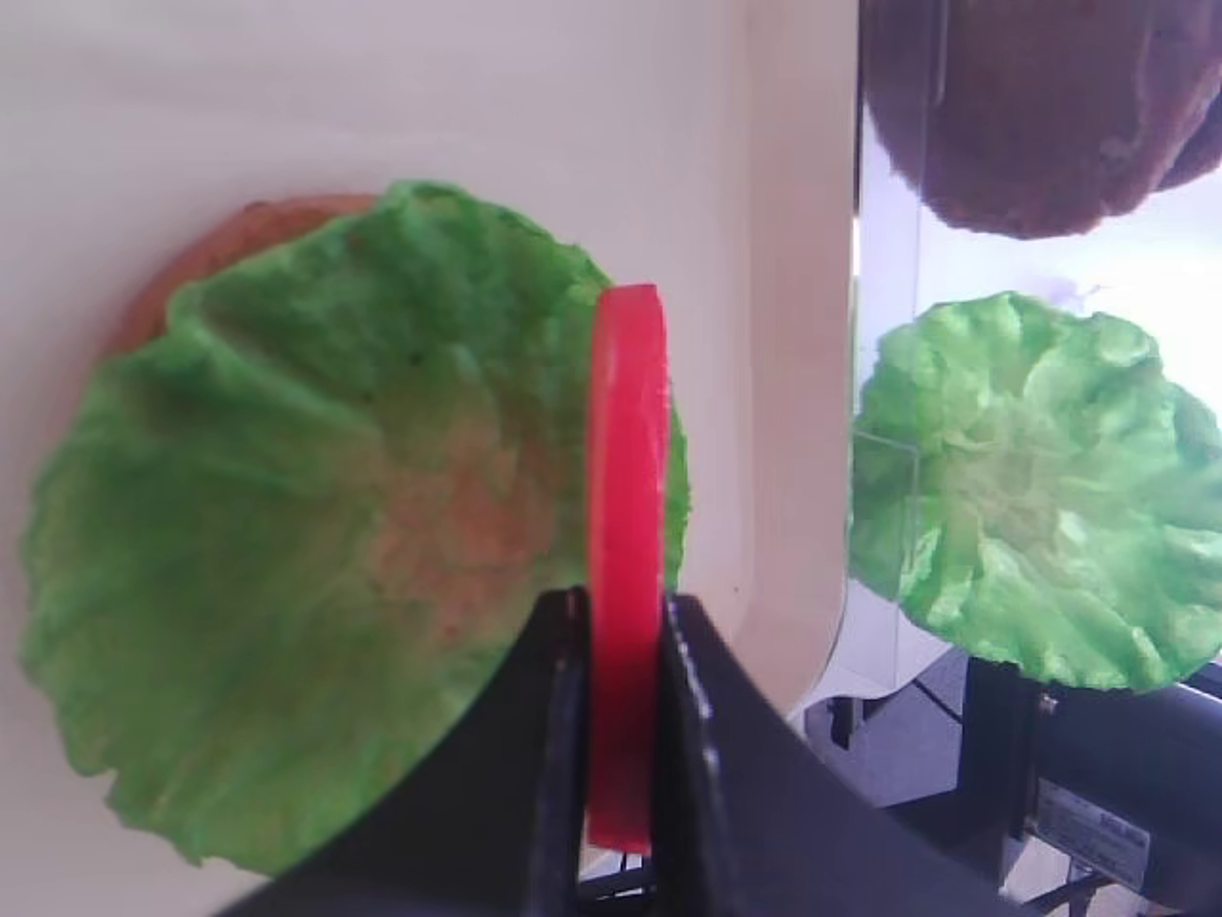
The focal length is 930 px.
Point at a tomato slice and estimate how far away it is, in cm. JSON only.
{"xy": [631, 386], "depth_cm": 10.9}
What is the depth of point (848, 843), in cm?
6.6
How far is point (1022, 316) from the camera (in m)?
0.25
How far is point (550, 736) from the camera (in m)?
0.08
